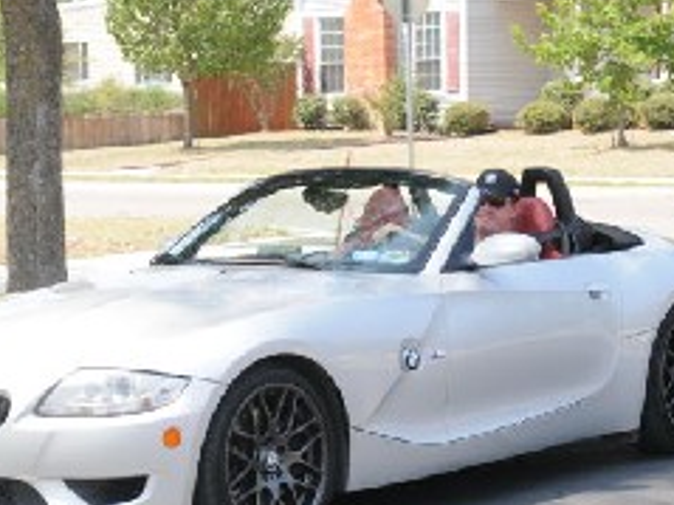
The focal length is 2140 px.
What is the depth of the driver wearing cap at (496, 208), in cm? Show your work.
Opposite edges: (497, 168), (495, 235)
Real size ~ 28.6 cm
Size in the image = sqrt((497 - 495)**2 + (235 - 168)**2) = 67 px
Distance from the camera = focal length * real size / size in the image = 2140 * 28.6 / 67 = 913.5 cm
